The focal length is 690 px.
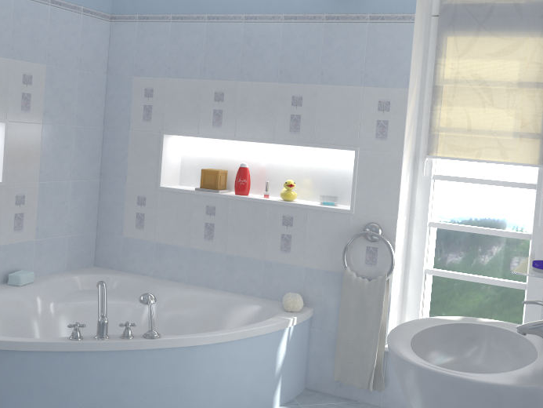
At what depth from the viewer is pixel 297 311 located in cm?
373

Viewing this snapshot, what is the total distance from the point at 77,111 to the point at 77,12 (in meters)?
0.58

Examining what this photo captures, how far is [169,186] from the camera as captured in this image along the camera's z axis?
170 inches

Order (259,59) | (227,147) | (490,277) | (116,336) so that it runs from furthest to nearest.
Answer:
(227,147) > (259,59) > (490,277) > (116,336)

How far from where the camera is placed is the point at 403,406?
3616 millimetres

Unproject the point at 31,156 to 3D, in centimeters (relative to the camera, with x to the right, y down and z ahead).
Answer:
(-134, -27, 397)

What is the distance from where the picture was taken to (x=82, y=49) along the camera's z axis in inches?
166

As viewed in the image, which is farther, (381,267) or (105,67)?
(105,67)

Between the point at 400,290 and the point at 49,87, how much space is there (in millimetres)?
2287

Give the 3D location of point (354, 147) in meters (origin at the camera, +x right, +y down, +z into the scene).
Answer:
(0.44, -0.30, 3.66)

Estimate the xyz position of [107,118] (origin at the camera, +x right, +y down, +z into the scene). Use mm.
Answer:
(-1033, -539, 4435)

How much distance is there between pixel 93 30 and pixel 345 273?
2.14 metres

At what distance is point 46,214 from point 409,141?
2.13 metres

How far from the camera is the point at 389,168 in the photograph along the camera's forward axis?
3582mm

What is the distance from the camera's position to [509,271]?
3.52 m

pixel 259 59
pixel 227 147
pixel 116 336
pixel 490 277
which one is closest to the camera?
pixel 116 336

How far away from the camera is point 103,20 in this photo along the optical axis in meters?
4.33

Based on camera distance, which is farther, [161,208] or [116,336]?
[161,208]

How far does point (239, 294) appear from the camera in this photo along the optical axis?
4.03 meters

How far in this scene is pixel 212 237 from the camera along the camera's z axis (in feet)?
13.5

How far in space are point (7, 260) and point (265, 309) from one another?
1440 millimetres

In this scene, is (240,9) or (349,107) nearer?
(349,107)

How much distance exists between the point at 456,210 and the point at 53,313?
2.25 m
